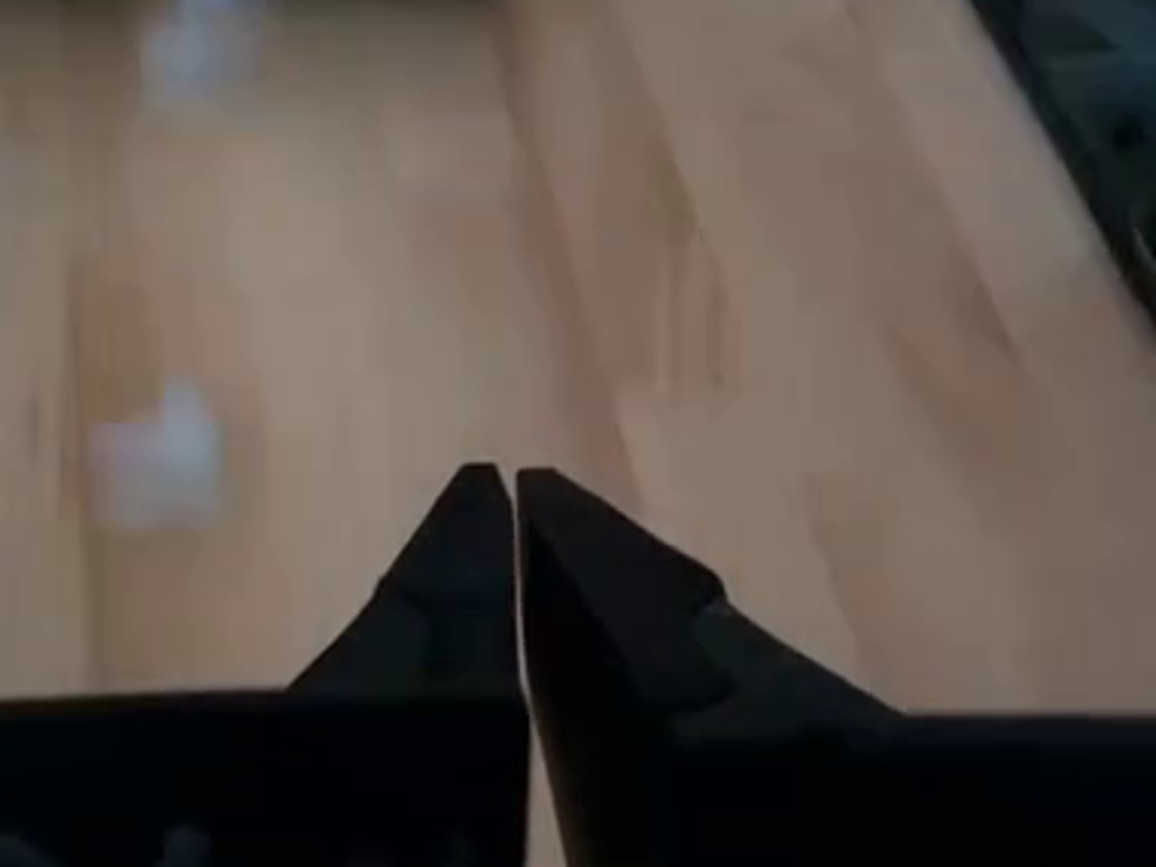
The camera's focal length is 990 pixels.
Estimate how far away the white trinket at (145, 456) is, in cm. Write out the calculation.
True size ≈ 3.1 cm
Edge pixels: (92, 461), (222, 451)
Size in the image = √((222 − 92)² + (461 − 451)²) = 130 px
Distance from the camera = focal length × true size ÷ size in the image = 990 × 3.1 ÷ 130 = 23.6 cm
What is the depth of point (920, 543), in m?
0.266
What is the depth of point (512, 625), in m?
0.070
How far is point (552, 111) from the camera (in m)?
0.316
